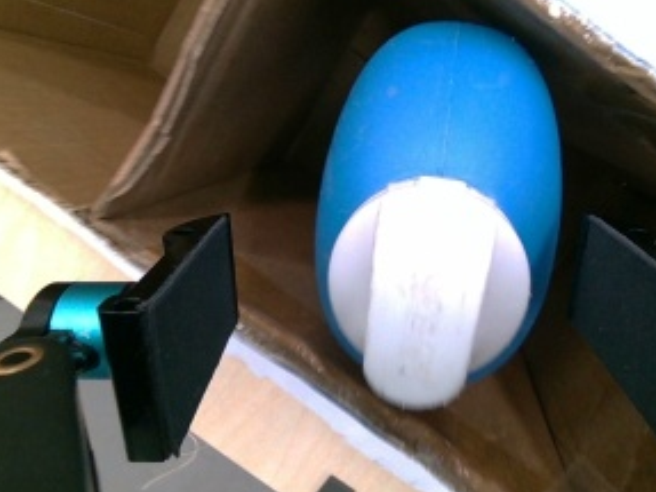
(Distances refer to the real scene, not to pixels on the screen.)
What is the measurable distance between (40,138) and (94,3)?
12.5 cm

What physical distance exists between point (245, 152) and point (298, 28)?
56mm

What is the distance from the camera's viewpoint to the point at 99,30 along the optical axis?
23.6 cm

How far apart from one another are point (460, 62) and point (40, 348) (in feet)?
0.317

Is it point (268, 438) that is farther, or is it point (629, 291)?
point (268, 438)

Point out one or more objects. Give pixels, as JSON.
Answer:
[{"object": "blue bottle", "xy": [437, 191]}]

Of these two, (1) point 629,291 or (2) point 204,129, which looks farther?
(2) point 204,129

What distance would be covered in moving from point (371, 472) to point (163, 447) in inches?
11.61

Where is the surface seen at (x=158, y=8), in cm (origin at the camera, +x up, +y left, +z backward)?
(12.3, 8.7, -26.0)

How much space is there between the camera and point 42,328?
7.7cm

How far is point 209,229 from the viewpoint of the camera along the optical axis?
94 millimetres

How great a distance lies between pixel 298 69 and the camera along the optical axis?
0.643 ft

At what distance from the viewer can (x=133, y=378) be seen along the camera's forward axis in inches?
2.89

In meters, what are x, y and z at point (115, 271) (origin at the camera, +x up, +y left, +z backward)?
(-0.016, 0.139, -0.336)

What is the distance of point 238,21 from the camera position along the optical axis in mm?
120

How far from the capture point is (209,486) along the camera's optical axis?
1.154 metres

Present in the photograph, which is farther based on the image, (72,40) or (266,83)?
(72,40)

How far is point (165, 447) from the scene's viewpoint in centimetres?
7.7
